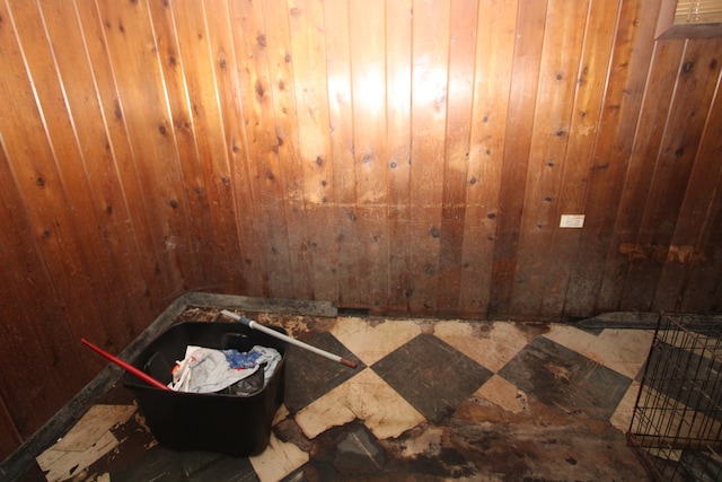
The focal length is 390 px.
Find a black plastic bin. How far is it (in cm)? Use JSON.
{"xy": [207, 409], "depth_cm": 94.3}
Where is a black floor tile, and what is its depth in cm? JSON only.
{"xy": [565, 379], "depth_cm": 122.7}
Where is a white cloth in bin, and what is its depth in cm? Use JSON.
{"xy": [220, 368], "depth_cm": 113.1}
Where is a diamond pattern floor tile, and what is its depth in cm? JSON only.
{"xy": [360, 408], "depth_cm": 115.2}
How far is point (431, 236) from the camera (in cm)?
142.9
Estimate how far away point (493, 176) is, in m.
1.328
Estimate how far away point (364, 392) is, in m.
1.205
